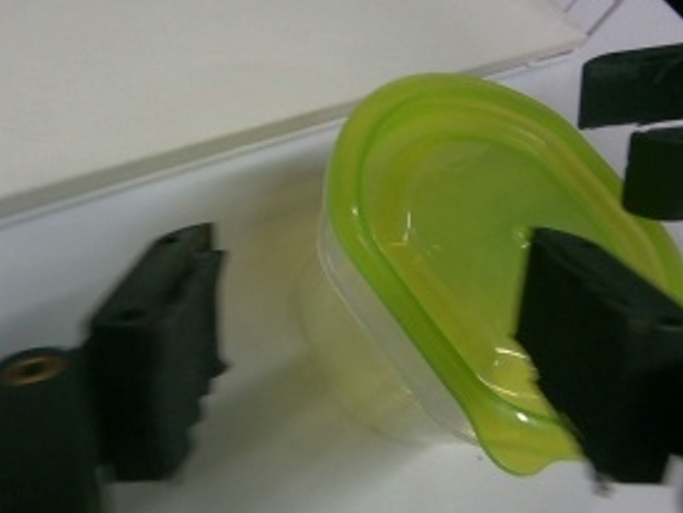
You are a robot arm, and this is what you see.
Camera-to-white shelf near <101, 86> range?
Maybe 16.0 cm.
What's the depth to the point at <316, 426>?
Roughly 15.3 cm.
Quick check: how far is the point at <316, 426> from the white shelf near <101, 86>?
My estimate is 11.9 cm.
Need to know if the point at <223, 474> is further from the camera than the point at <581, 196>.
no
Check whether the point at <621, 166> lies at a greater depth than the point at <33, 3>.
yes
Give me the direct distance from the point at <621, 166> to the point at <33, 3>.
About 28.4 cm apart.
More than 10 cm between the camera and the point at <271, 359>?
yes
